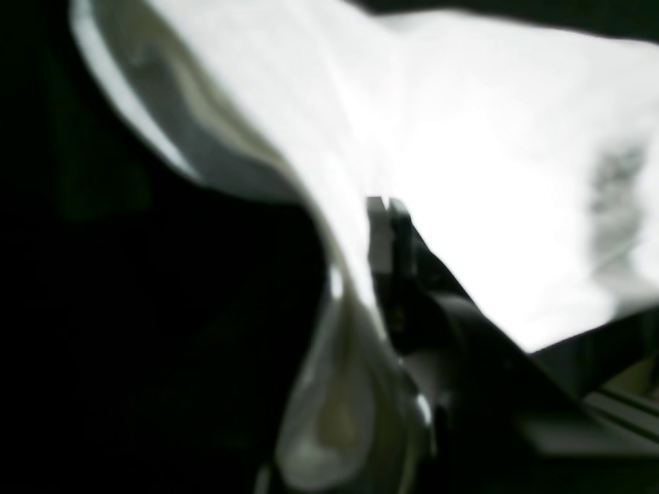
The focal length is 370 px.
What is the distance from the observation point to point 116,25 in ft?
0.39

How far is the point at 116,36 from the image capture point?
118mm

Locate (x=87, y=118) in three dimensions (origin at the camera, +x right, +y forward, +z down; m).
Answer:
(-0.072, 0.119, -0.039)

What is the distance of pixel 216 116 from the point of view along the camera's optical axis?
123mm

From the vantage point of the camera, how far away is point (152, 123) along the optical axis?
0.406ft

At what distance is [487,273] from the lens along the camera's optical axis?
0.18 m

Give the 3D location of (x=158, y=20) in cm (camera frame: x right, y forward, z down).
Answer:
(-5.1, 11.7, -6.8)

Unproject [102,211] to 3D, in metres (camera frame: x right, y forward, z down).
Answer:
(-0.070, 0.122, -0.011)

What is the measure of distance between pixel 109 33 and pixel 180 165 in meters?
0.04

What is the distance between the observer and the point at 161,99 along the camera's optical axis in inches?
4.82

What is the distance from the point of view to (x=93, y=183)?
120 mm

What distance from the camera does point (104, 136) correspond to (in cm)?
12.1

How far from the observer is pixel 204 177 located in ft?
0.42

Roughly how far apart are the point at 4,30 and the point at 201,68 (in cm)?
5.3
